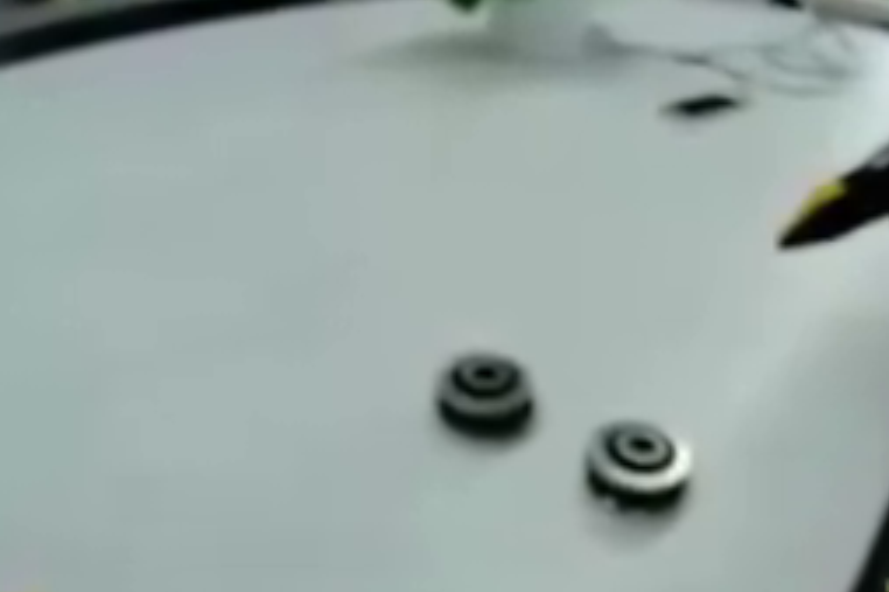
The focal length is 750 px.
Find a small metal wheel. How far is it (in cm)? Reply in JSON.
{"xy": [481, 390], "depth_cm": 31.5}
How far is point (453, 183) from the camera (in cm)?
57.3
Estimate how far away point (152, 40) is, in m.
1.091
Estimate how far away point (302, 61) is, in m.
0.940
